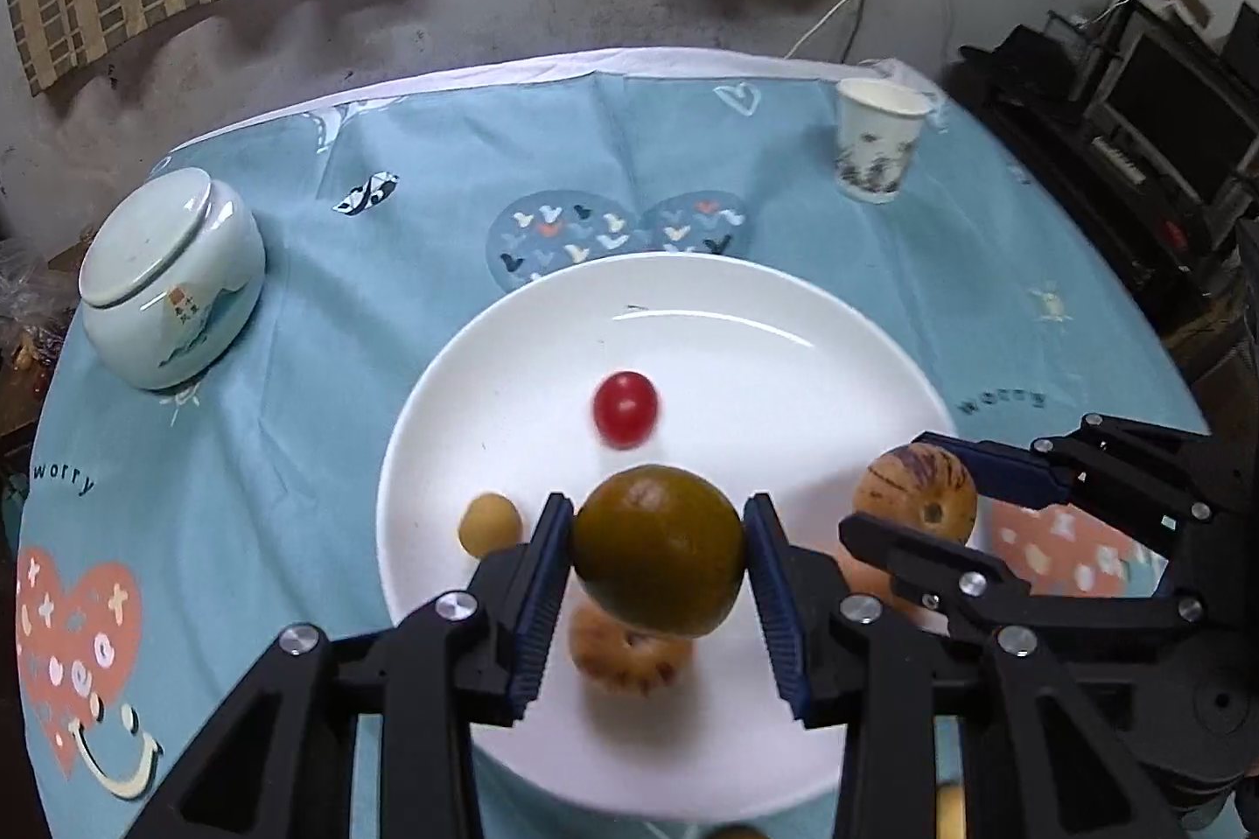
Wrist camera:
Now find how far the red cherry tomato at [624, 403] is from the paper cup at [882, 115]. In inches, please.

around 10.5 inches

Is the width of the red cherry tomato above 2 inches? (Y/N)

N

